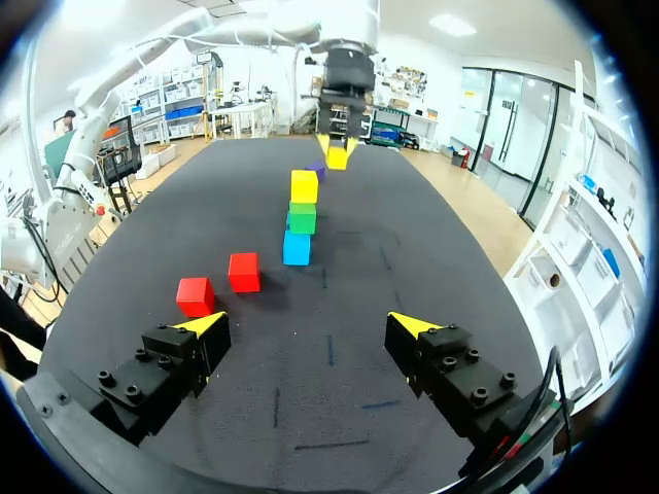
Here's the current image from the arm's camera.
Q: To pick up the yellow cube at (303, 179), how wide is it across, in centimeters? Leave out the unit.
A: 3.0
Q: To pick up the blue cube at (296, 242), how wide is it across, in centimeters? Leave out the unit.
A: 3.0
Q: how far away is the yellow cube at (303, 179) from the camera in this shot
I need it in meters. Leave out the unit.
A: 0.239
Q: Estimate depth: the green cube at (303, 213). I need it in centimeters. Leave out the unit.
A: 24.1
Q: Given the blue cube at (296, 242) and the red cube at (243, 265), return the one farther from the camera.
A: blue cube
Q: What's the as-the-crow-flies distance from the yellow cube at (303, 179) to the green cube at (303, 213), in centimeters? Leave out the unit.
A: 3.9
